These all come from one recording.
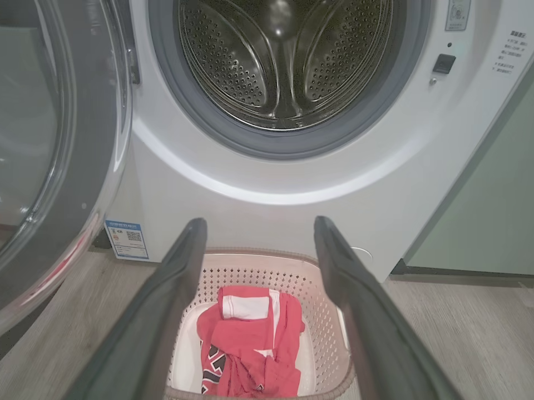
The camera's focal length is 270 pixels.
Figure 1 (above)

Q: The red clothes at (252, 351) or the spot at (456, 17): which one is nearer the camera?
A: spot at (456, 17)
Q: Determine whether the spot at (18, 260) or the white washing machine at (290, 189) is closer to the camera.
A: spot at (18, 260)
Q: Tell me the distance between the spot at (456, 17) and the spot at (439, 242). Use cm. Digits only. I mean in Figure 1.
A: 42.1
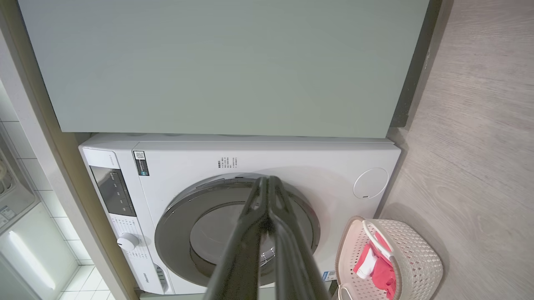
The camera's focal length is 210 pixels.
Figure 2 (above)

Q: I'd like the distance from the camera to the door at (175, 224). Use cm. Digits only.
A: 57.3
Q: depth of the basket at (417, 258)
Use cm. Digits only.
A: 47.4
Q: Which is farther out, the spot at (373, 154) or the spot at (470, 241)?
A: spot at (373, 154)
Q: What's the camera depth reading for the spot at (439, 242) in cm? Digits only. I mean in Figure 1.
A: 56.8
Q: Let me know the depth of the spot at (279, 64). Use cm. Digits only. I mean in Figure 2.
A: 45.2
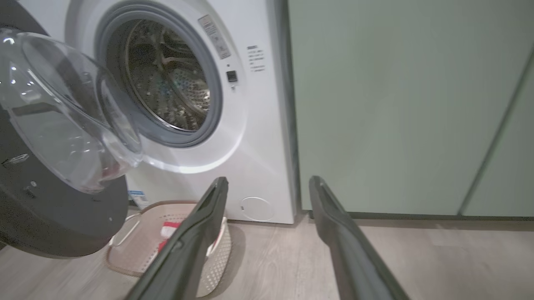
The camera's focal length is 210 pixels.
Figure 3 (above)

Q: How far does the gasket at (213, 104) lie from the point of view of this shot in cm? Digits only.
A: 50.3
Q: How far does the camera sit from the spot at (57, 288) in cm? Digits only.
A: 62.6
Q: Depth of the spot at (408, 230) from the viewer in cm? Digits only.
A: 63.9
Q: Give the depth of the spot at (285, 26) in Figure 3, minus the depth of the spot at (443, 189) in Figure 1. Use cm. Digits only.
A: -6.9
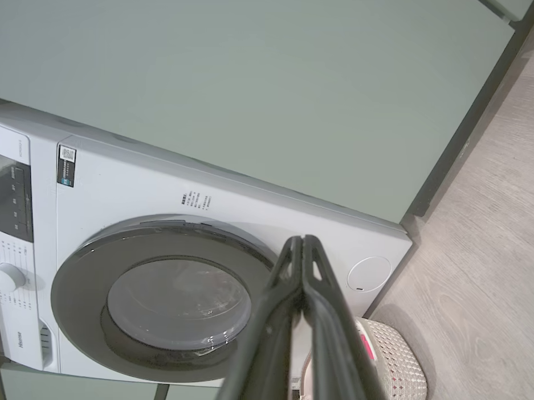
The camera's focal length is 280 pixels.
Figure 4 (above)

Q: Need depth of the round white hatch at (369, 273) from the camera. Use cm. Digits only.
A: 65.9
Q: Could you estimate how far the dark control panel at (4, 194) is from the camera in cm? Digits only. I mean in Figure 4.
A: 52.8
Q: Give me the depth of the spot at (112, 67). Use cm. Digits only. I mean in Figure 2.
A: 40.9
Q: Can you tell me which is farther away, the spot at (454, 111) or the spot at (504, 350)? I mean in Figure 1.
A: spot at (504, 350)
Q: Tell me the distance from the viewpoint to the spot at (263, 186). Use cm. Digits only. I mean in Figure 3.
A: 60.6
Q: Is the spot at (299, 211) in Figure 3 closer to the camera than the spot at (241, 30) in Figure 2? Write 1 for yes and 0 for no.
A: 0
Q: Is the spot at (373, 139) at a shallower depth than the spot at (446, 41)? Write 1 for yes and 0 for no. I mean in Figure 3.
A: 0
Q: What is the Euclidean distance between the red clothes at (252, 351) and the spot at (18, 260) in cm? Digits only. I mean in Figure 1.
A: 35.4
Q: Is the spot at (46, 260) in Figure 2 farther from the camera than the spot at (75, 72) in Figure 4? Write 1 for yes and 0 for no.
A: 1
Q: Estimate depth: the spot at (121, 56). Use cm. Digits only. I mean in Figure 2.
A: 40.4
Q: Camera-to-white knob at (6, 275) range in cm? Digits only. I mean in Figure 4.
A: 58.0
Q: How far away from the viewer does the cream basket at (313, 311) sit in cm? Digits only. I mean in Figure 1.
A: 52.9
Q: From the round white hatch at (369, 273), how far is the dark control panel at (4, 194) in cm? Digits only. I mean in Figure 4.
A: 74.8
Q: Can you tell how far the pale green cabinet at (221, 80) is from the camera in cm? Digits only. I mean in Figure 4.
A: 47.6
